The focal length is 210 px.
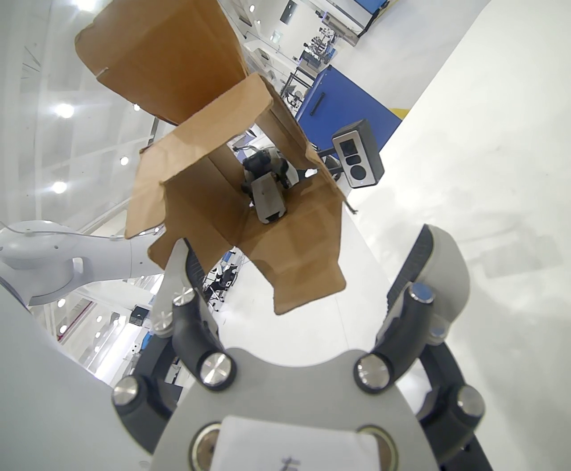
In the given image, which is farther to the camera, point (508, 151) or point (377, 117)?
point (377, 117)

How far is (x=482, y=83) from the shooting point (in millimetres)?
360

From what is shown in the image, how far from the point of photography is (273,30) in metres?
5.31

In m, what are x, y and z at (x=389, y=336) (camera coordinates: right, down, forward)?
(0.029, 0.033, 0.064)

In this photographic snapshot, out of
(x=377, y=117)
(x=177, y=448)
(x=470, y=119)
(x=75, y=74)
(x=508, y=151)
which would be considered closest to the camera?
(x=177, y=448)

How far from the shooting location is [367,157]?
0.22 m

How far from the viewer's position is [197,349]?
6.5cm

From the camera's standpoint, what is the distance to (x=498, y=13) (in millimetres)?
389

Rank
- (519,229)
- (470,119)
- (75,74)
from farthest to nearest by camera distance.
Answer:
(75,74), (470,119), (519,229)

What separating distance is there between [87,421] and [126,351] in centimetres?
624.1

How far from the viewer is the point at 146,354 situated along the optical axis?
74 millimetres

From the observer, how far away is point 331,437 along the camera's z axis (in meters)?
0.04

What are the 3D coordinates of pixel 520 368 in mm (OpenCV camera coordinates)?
(198, 125, 174)

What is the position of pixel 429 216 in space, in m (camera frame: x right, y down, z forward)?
(0.213, -0.015, 0.337)

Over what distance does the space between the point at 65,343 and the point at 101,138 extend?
4.48 m

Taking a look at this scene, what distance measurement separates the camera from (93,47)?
0.336 ft

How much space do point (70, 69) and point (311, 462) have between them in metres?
5.42

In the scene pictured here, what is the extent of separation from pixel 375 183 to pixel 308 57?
249.99 inches

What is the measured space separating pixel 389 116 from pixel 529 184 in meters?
1.28

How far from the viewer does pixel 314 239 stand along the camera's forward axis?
12.4cm

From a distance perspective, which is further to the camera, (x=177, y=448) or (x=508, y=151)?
(x=508, y=151)

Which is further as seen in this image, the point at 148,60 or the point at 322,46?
the point at 322,46
